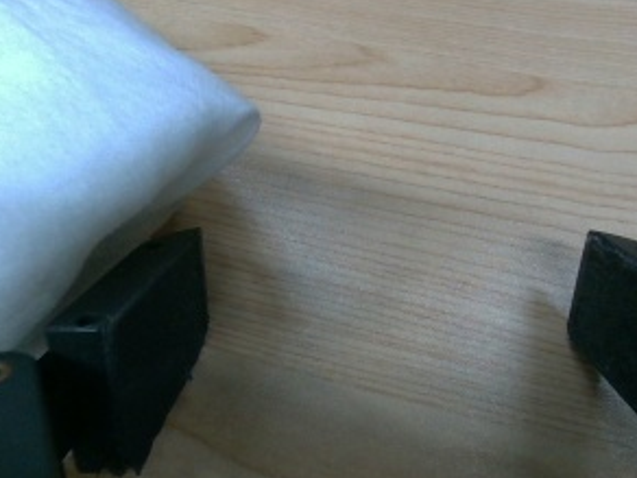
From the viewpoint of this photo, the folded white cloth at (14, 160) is 67 mm away.
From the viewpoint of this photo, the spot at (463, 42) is 142 mm away.
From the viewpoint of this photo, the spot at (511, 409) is 93 mm away.
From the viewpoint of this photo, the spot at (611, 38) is 140 mm away.
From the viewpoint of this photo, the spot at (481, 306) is 103 mm away.
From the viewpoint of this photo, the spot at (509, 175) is 119 mm away.
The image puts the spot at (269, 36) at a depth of 147 mm.
